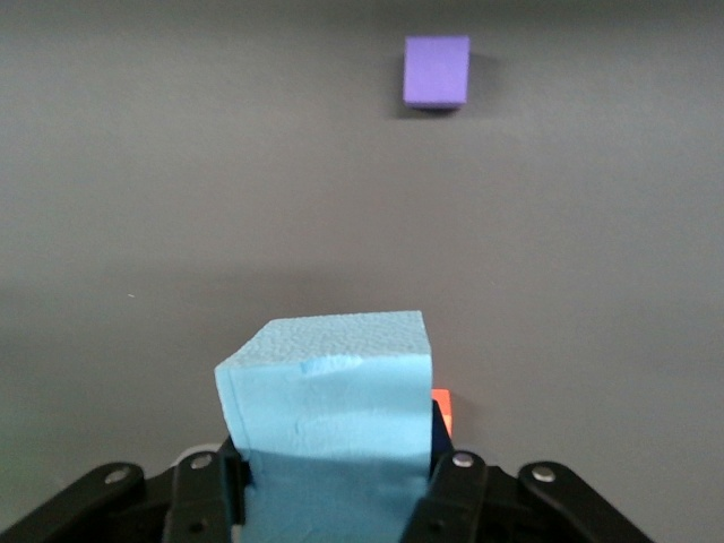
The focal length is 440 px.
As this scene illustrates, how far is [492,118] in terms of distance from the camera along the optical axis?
1.608ft

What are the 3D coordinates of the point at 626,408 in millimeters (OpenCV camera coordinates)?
(333, 173, 553)

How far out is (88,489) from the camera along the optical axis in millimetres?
104

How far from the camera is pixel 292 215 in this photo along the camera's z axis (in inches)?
21.54

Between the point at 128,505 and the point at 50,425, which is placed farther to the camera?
the point at 50,425

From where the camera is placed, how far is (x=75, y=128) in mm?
555

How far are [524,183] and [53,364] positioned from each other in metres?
0.708

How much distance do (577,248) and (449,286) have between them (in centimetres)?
15.5

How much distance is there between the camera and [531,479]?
4.21 inches

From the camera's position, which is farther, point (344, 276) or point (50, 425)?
point (50, 425)

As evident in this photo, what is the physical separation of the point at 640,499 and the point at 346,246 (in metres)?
0.517

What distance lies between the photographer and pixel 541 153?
493 millimetres

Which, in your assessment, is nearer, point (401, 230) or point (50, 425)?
point (401, 230)

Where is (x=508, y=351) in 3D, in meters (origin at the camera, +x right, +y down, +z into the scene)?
(0.182, 0.099, 0.554)

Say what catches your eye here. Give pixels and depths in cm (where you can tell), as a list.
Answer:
- blue block [328, 424]: 12.4 cm
- purple block [436, 71]: 43.3 cm
- orange block [442, 405]

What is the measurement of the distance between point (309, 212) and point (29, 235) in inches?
15.81

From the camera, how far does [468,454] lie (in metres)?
0.120

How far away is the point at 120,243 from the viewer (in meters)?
0.587
